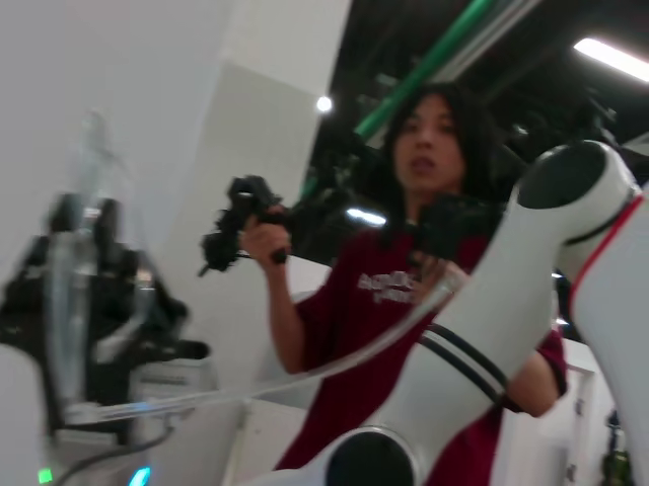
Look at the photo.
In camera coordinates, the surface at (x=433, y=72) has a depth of 14.3 ft.
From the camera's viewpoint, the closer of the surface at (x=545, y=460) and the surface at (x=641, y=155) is the surface at (x=545, y=460).
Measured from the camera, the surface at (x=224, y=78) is 6.7 ft away.
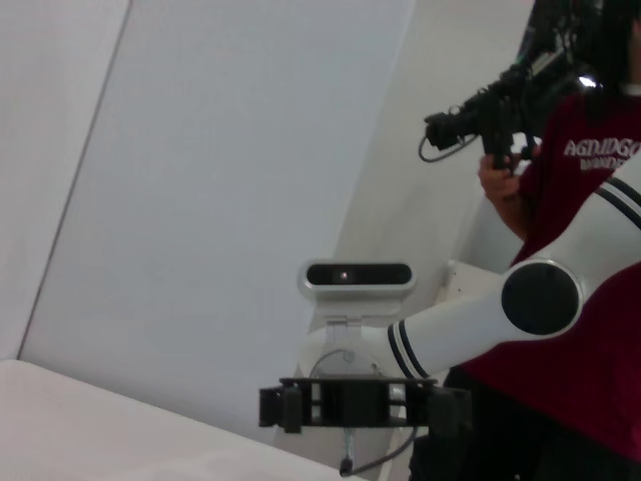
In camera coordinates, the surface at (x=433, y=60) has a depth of 6.5 ft.
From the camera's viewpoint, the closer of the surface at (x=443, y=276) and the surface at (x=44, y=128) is the surface at (x=44, y=128).
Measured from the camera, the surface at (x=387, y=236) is 6.5 ft away.
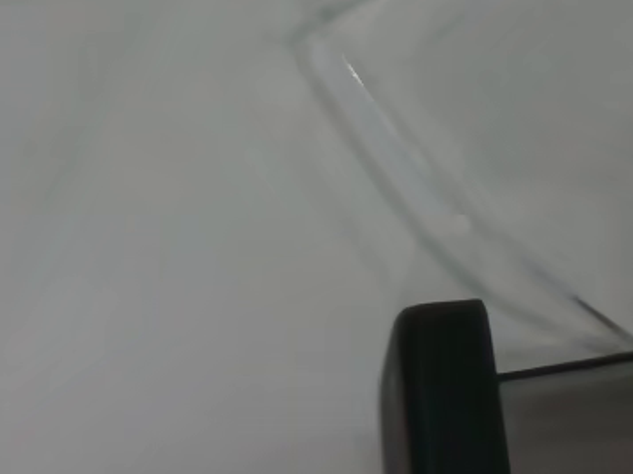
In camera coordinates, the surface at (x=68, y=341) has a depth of 1.2 ft.
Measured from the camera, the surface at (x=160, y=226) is 1.2 ft away.
